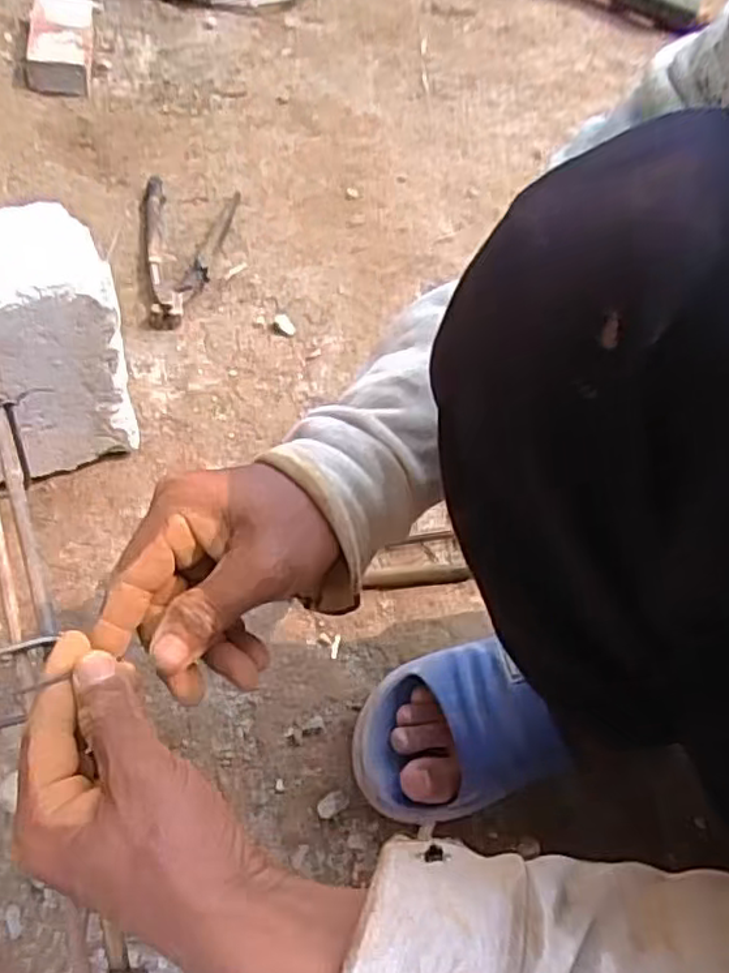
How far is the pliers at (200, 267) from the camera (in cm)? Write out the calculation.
Opposite edges: (239, 192), (153, 326)
True size parallel to the image plane: about 17.4 cm
Apparent size = sqrt((239 - 153)^2 + (326 - 192)^2) = 159 px
Focal length: about 790 px
Depth = focal length * true size / apparent size = 790 * 17.4 / 159 = 86.5 cm
